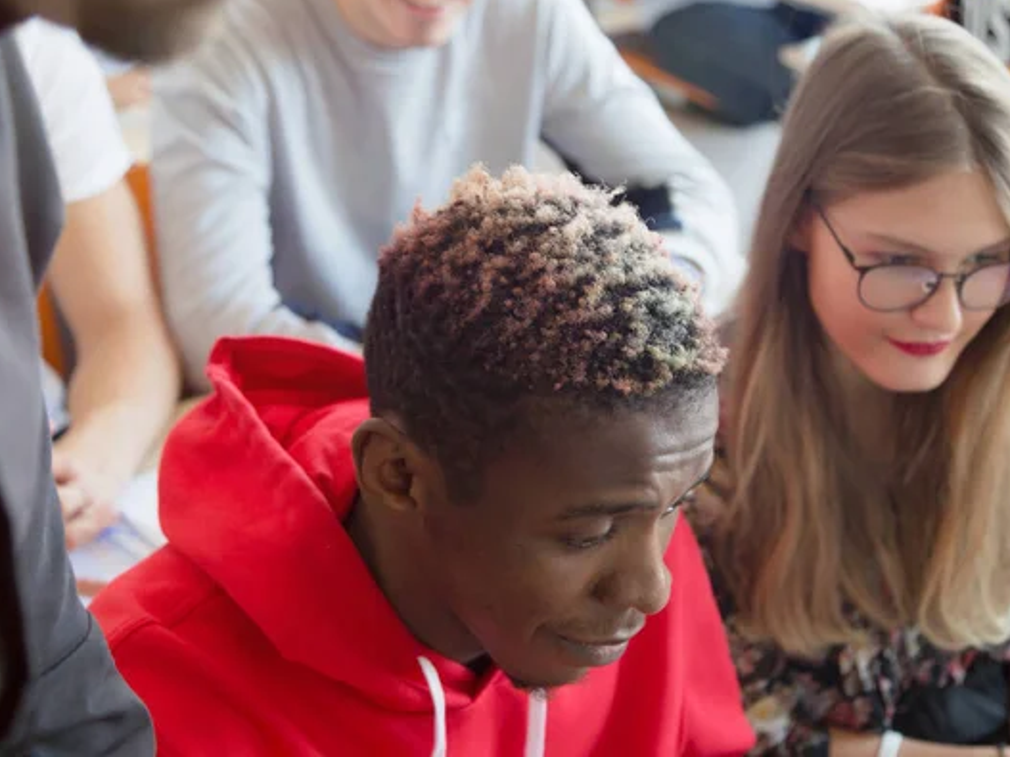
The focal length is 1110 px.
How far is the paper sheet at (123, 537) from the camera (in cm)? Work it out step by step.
Opposite edges: (156, 469), (86, 606)
True size ≈ 15.3 cm
Apparent size = √((156 - 86)² + (606 - 469)²) = 154 px
Distance = focal length · true size / apparent size = 1110 · 15.3 / 154 = 110.3 cm
